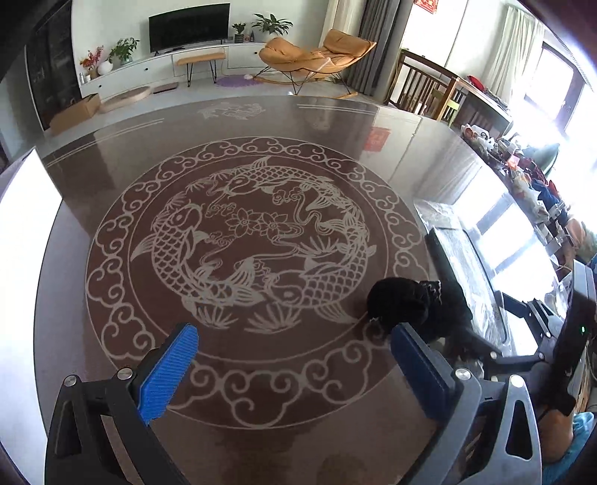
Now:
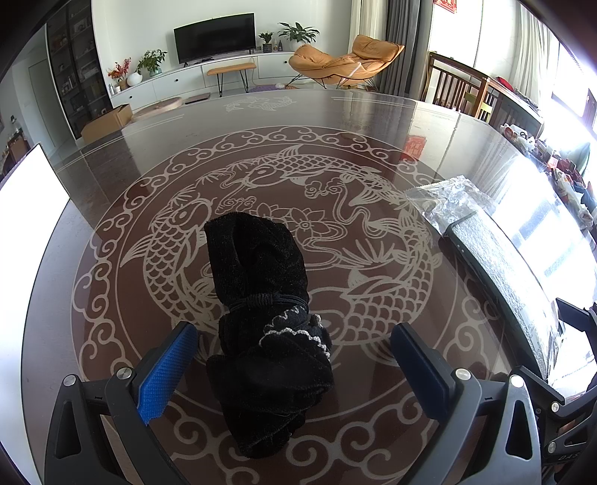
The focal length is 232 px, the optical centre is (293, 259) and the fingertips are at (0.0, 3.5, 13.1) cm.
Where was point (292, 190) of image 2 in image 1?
[263, 197]
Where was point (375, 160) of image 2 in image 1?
[329, 170]
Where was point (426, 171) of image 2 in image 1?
[373, 178]
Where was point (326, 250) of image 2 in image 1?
[288, 244]
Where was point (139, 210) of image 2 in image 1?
[139, 213]
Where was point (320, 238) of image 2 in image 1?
[284, 235]
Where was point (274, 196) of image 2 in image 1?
[250, 203]
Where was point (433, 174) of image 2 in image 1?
[379, 180]
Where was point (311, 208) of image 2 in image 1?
[277, 212]
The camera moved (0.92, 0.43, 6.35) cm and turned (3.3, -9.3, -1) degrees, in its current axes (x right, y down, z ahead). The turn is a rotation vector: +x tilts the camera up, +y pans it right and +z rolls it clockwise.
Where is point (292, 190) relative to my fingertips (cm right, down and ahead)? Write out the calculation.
Same point in image 1: (263, 197)
Lens distortion: small
Without the rotation = (263, 197) rotated by (-3.3, 9.3, 1) degrees = (302, 211)
Parallax in y = 211 - 190 = 21 px
Pixels from centre = 211 - 259 = -48 px
Depth = (focal length * move down - pixels from centre * move ahead) / parallax = (232 * 0.43 - (-48) * 6.35) / 21 = (99.76 - (-304.8)) / 21 = 404.56 / 21 = 19.3 cm
Right of the camera ≈ -0.1 cm
Down from the camera ≈ -6.0 cm
Offset = (right, down, depth) - fingertips = (-0.1, -6.0, 19.3) - (0.0, 3.5, 13.1) = (-0.1, -9.5, 6.2) cm
Is that point where the fingertips would close? no
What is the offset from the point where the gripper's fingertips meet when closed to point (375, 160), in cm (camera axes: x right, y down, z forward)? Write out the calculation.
Same point in image 1: (329, 170)
Lens distortion: too large to triangulate
Depth by eye ≈ 21.2 cm
Right of the camera ≈ 8.3 cm
Down from the camera ≈ -10.2 cm
Offset = (right, down, depth) - fingertips = (8.3, -10.2, 21.2) - (0.0, 3.5, 13.1) = (8.3, -13.7, 8.1) cm
Is that point where the fingertips would close? no
